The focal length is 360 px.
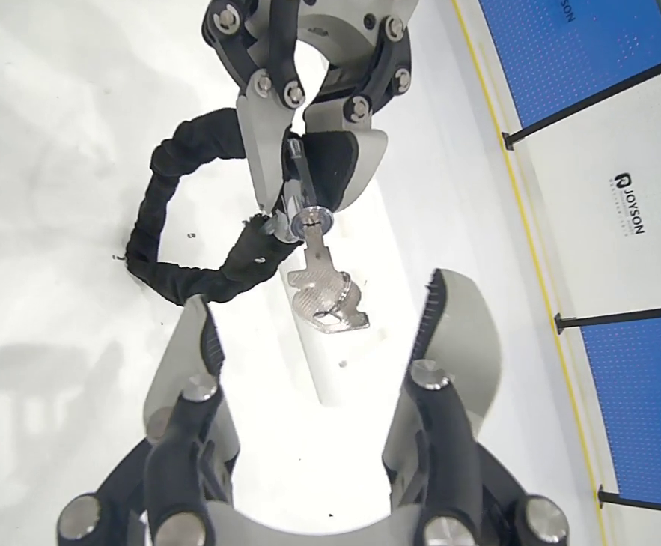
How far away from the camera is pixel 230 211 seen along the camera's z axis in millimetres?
453

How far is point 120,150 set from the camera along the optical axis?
38.3 cm

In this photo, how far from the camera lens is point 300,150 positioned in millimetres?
167

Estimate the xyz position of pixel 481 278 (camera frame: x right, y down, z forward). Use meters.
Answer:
(0.871, 0.031, 2.082)

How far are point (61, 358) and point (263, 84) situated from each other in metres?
0.32

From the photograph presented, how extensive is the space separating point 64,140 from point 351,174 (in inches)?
13.52

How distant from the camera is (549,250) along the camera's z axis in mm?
2847

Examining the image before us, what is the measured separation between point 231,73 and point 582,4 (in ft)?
11.76

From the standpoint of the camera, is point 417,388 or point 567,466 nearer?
point 417,388

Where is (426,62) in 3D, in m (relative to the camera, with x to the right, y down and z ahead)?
(0.554, -1.233, 2.135)

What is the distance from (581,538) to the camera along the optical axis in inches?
91.96

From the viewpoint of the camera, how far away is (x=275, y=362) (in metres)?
0.45

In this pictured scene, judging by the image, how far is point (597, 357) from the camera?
2618 millimetres

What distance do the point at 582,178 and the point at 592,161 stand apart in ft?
0.44

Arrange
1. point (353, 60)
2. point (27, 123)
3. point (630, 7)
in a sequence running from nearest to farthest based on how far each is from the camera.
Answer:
point (353, 60) < point (27, 123) < point (630, 7)

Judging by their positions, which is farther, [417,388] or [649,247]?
[649,247]

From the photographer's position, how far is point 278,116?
149 mm

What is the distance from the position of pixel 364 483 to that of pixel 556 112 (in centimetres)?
323.8

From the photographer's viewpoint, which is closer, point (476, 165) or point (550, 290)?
point (476, 165)

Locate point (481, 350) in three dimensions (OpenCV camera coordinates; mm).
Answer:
(39, 20, 92)

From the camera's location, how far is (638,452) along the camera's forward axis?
2.48 metres

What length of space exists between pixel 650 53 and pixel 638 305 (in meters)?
1.71

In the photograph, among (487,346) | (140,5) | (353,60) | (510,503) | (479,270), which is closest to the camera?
(510,503)
